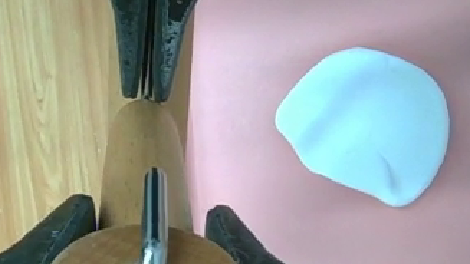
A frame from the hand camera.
With sorted(objs, key=lambda o: o.x), would the dough appear after or before a detection at the image's centre column?
(A) before
(B) after
Answer: (B)
Suppose the right side of the image were blacked out. Would the dough be hidden?
(A) no
(B) yes
Answer: (B)
